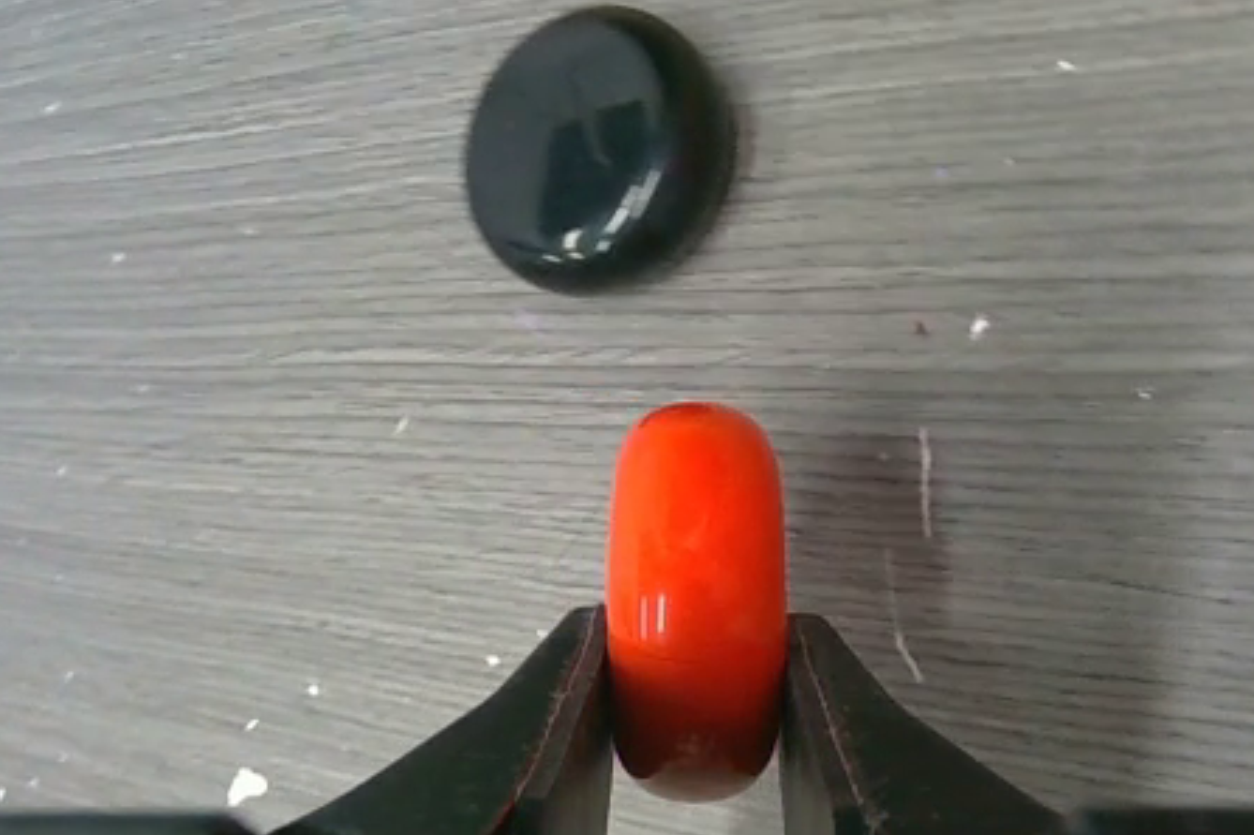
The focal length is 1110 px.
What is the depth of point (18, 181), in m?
0.28
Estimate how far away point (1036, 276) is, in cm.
16.4
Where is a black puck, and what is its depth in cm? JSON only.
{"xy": [600, 141], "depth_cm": 17.9}
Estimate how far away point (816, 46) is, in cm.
18.4
